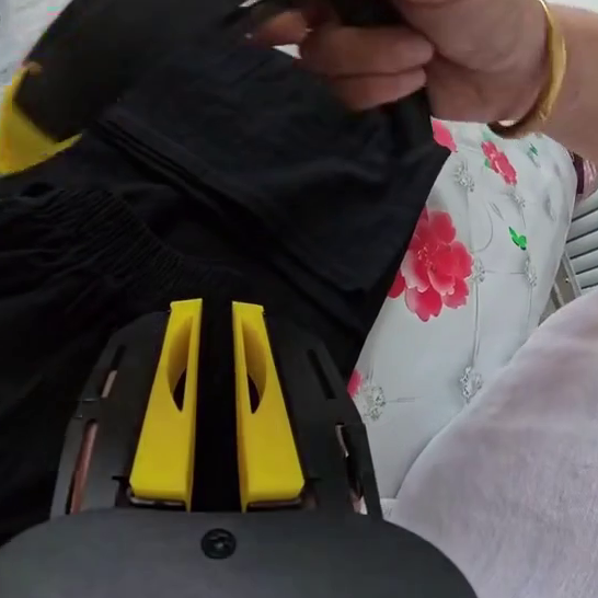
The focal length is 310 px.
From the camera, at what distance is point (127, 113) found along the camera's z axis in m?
0.223

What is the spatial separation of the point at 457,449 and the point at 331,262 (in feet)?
0.722

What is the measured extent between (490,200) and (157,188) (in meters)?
0.415

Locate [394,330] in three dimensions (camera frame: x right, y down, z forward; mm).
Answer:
(86, 27, 271)

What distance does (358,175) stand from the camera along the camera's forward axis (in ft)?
0.901

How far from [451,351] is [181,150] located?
1.022ft

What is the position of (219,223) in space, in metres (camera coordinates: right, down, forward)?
(-0.062, -0.061, 0.236)

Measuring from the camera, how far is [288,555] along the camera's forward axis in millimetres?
45

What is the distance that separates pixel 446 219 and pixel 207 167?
26.5cm

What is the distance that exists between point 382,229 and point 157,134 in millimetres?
221

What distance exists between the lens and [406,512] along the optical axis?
0.769 ft

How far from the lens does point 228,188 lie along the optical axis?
236 mm

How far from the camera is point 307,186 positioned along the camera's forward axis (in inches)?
10.14

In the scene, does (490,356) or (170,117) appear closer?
(170,117)

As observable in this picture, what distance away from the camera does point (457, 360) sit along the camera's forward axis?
28.8 cm

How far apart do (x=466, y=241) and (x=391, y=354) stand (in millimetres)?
178

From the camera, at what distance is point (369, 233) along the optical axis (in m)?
0.274

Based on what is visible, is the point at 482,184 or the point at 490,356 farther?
the point at 482,184

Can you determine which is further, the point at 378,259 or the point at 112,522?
the point at 378,259

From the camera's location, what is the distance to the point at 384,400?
0.820 feet

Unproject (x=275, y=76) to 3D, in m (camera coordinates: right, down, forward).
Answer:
(-0.014, -0.247, 0.293)

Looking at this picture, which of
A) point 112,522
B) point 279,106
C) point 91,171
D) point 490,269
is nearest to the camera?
point 112,522

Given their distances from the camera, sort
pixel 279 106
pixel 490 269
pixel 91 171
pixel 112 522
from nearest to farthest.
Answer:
pixel 112 522 → pixel 91 171 → pixel 279 106 → pixel 490 269
